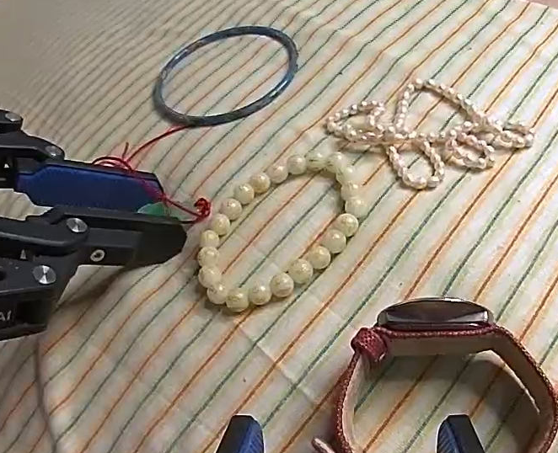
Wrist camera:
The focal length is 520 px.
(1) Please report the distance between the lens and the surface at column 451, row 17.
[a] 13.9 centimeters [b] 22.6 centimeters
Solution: b
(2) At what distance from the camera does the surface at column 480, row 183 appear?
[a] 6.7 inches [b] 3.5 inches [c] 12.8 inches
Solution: a
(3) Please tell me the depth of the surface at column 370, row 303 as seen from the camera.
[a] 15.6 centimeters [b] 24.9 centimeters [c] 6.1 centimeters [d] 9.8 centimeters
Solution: a
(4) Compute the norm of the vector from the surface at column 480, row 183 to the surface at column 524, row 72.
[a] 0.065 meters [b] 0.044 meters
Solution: a
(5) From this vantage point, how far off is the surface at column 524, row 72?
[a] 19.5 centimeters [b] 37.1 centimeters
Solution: a
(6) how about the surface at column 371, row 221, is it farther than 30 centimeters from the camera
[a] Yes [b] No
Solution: b
